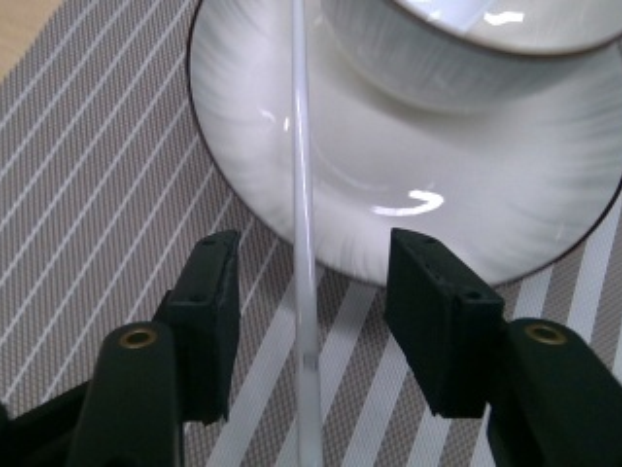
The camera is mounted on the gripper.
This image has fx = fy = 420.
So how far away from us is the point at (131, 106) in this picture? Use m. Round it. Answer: 0.18 m
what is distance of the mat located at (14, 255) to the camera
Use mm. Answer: 157 mm
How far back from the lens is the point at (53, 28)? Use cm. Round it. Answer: 19 cm
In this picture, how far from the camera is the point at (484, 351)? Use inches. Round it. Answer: 3 in
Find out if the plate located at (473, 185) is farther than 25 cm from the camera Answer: no
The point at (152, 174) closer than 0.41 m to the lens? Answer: yes
